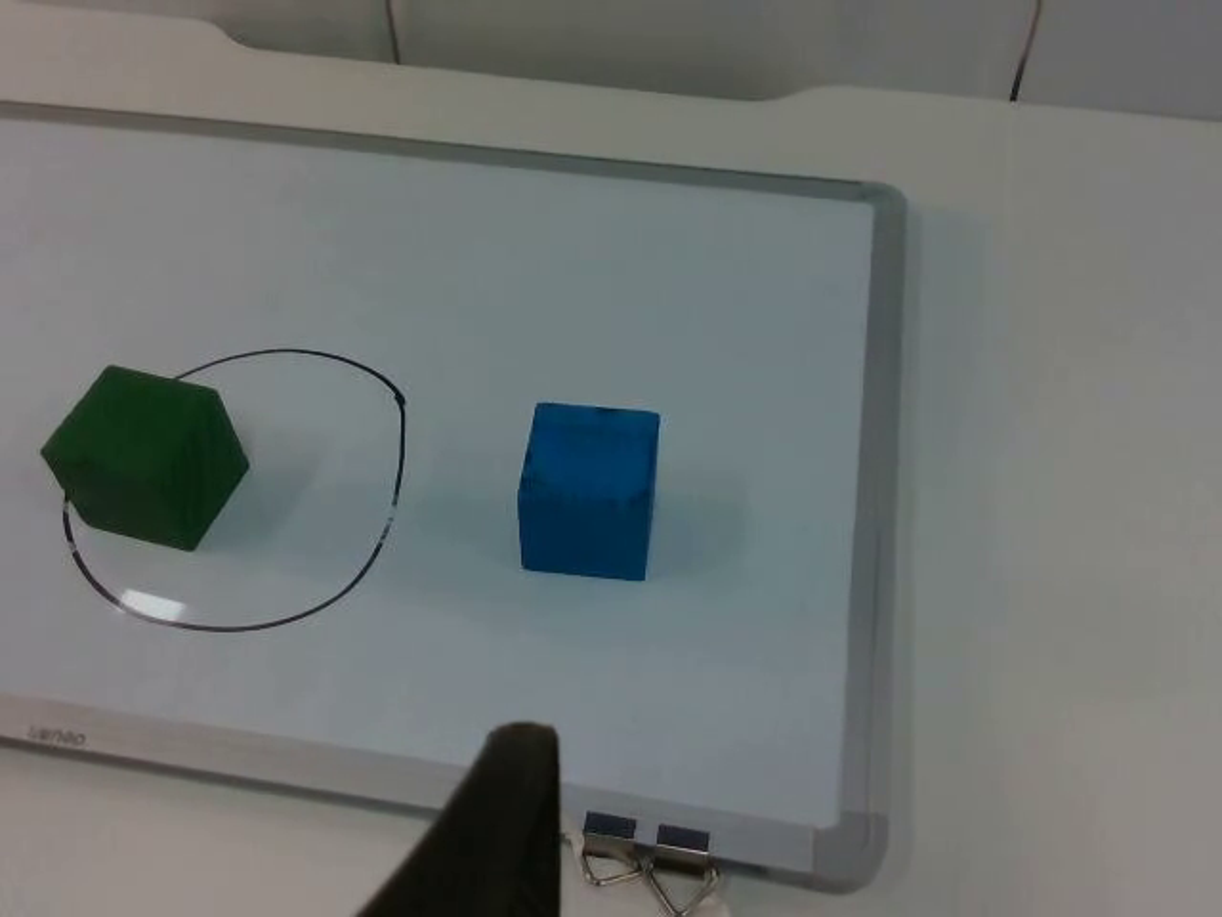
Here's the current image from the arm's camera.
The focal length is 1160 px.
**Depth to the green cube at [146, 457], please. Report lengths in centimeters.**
44.9 cm

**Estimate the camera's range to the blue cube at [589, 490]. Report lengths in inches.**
17.1 in

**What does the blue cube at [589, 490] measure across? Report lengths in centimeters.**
5.0 cm

